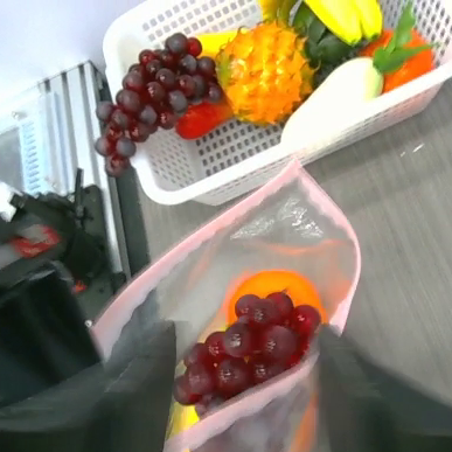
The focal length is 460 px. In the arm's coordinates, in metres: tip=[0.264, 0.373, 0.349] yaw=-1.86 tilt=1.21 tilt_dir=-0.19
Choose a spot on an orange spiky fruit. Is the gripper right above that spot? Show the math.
Orange spiky fruit: pixel (265, 69)
Going straight down, the gripper lands at: (334, 400)
Error right in the picture ≈ -0.046 m
Error up in the picture ≈ 0.319 m
Picture right, in the arm's axes = (cos(yaw), sin(yaw)) = (cos(-1.86), sin(-1.86)) = (-0.285, -0.958)
Picture up, in the arm's axes = (-sin(yaw), cos(yaw)) = (0.958, -0.285)
Move = error right × picture right + error up × picture up = -0.046 × (-0.285, -0.958) + 0.319 × (0.958, -0.285) = (0.319, -0.047) m
New position = tip + move = (0.264, 0.373) + (0.319, -0.047) = (0.583, 0.326) m
Distance to move = √(0.319² + (-0.047)²) = 0.322 m
Lined up (within 0.02 m)? 0.322 ≥ 0.02, so no
